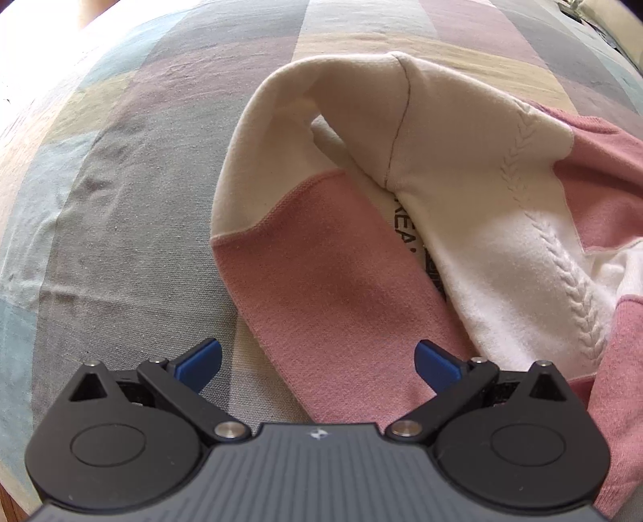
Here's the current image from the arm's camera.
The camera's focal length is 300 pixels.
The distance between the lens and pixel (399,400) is 155 mm.
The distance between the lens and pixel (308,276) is 174 mm.
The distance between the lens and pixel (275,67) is 253 mm.
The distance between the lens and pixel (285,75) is 145 mm.
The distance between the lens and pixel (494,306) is 160 mm.
